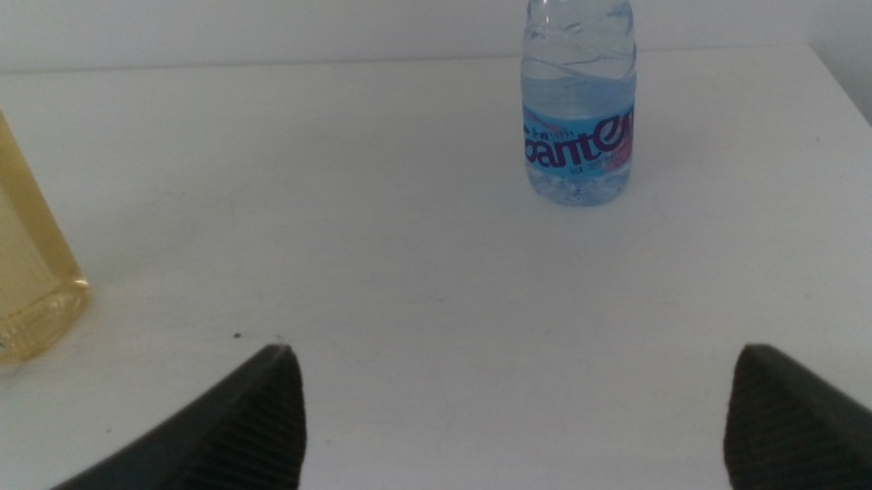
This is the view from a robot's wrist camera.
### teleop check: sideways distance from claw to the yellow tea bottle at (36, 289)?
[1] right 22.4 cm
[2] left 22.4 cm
2

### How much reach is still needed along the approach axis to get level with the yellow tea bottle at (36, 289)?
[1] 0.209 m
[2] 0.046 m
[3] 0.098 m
1

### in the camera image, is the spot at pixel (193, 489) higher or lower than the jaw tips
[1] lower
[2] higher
1

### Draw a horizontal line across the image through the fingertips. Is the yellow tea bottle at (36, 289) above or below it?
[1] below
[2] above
2

